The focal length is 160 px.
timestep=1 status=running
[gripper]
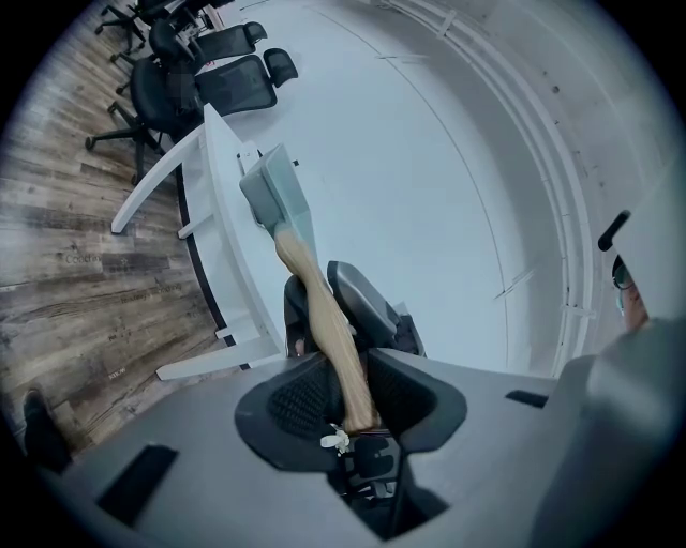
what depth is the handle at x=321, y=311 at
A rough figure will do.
roughly 4 inches

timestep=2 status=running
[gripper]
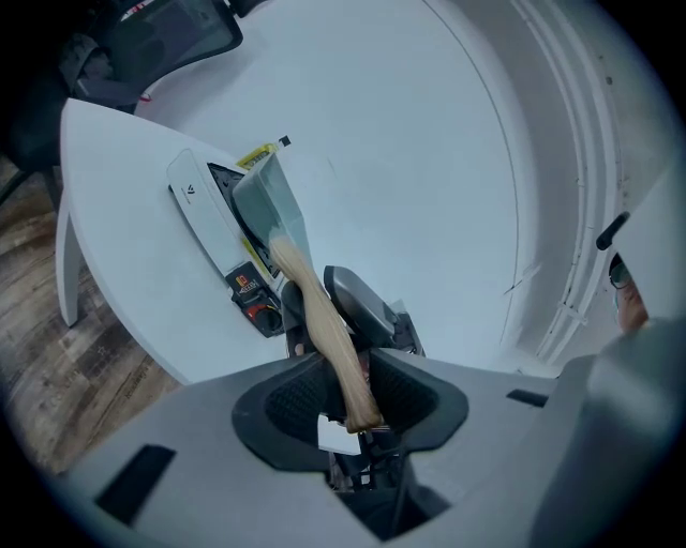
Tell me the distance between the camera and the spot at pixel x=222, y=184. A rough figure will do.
roughly 8 inches

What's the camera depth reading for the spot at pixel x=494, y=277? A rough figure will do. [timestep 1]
roughly 42 inches

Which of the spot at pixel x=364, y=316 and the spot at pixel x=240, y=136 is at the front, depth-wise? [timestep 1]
the spot at pixel x=364, y=316

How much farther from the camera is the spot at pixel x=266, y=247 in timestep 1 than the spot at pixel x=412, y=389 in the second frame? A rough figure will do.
17 inches

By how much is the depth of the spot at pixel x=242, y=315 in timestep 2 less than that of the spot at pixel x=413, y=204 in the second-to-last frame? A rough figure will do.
29 inches

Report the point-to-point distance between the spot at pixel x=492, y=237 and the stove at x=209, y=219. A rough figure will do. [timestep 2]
roughly 53 inches

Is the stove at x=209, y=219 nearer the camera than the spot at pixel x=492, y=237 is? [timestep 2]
yes

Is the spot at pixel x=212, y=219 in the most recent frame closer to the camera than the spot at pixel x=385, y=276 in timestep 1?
yes

